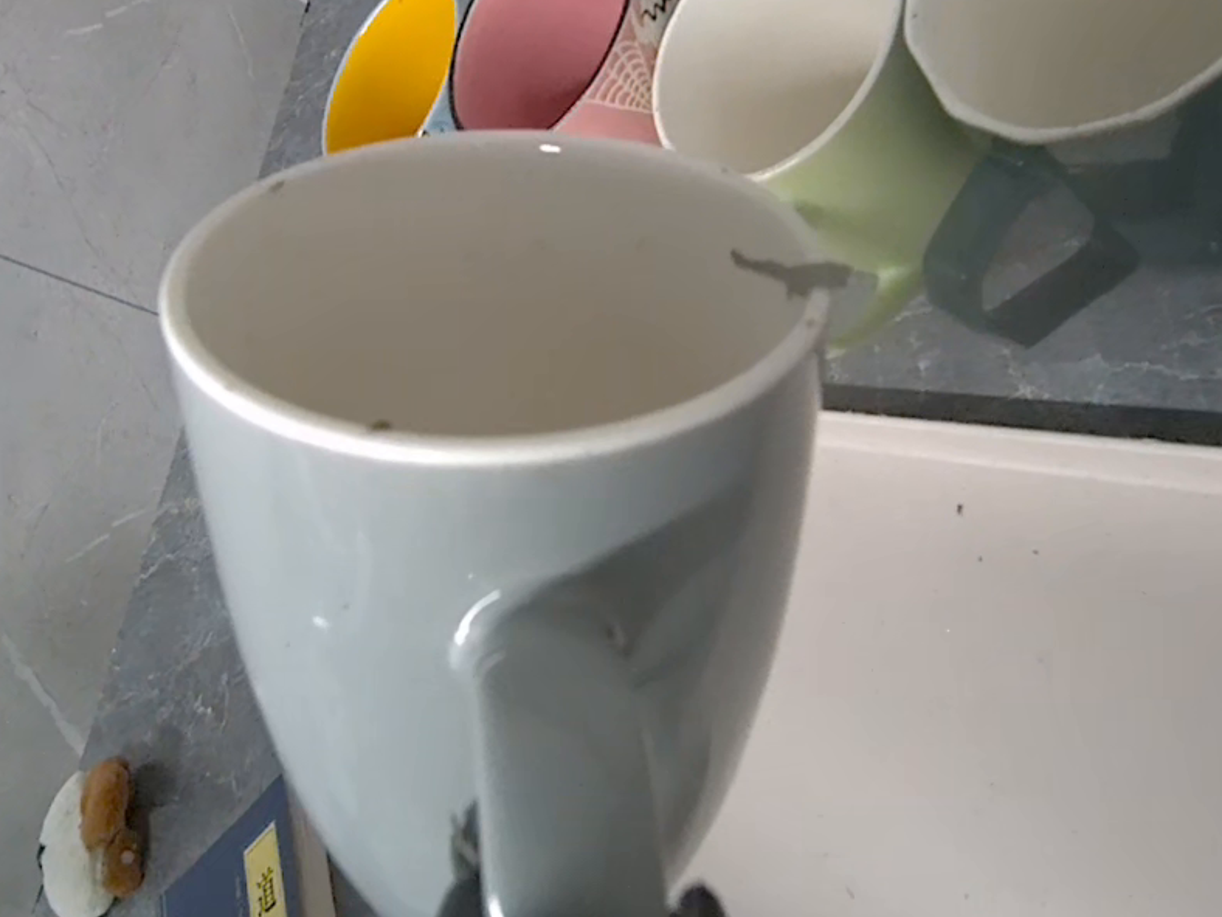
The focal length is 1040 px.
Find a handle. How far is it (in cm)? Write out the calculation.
Location: (557, 875)
Opposite edges: (480, 853), (658, 830)
Apparent span = √((658 − 480)² + (853 − 830)²) = 179 px
Real span ≈ 1.4 cm
Depth = focal length × real span / apparent span = 1040 × 1.4 / 179 = 8.1 cm
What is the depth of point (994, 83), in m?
0.25
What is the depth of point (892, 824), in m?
0.31
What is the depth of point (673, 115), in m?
0.32
